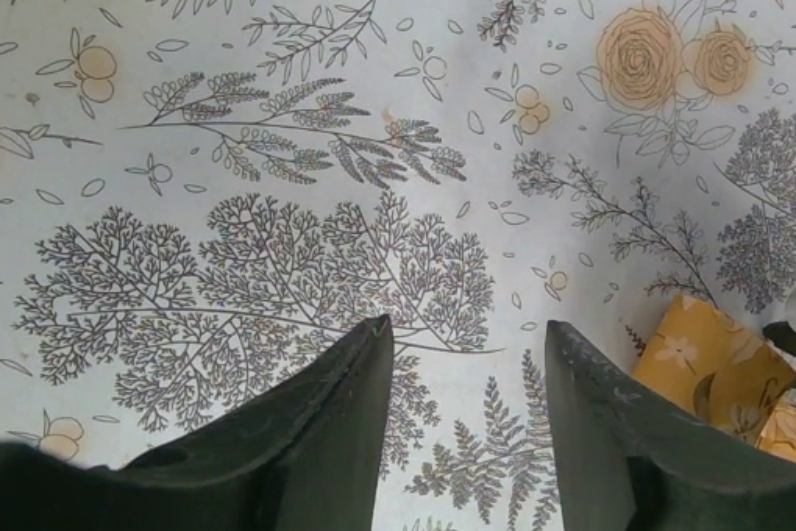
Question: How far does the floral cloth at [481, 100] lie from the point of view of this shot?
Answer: 9.6 inches

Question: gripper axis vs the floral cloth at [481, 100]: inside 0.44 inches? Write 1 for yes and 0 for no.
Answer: 0

